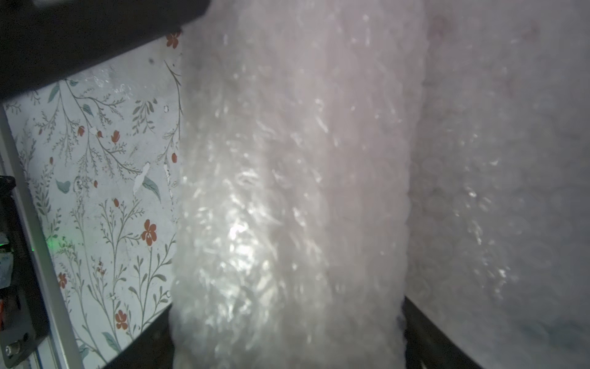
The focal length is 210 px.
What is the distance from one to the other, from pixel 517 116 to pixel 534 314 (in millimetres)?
89

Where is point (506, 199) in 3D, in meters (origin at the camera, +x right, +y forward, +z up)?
(0.108, 0.103, -0.009)

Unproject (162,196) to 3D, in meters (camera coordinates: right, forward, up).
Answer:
(-0.112, 0.177, -0.012)

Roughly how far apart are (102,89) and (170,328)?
25.3cm

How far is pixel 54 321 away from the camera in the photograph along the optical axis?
0.211m

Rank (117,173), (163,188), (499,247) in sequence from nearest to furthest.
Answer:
1. (499,247)
2. (163,188)
3. (117,173)

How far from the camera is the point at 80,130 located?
22.2 centimetres

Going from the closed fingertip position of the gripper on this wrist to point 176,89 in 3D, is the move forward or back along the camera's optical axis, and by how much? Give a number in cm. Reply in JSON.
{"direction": "forward", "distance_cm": 8.6}

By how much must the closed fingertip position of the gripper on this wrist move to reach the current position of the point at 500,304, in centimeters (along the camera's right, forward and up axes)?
(10.2, 0.6, -0.6)

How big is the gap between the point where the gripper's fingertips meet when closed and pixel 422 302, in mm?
73

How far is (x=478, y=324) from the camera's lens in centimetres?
10.4

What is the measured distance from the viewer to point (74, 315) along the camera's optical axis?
0.204 meters

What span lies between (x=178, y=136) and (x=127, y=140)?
0.063 meters

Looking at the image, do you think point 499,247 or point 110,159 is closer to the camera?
point 499,247

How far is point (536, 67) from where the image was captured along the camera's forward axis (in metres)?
0.103

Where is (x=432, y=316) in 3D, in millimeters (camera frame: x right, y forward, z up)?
(75, 110, -67)

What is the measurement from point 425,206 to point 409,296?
0.047m

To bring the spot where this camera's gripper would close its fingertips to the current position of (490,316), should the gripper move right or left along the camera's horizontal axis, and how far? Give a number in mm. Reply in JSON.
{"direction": "right", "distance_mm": 98}

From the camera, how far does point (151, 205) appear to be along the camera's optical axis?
0.593ft

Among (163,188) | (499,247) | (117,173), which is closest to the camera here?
(499,247)

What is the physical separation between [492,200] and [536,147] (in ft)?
0.101

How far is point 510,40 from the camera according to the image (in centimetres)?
10.7

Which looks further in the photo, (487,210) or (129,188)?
(129,188)

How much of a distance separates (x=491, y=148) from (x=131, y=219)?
0.876 ft

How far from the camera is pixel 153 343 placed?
0.063m

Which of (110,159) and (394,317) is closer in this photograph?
(394,317)

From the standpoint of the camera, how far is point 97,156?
0.209 metres
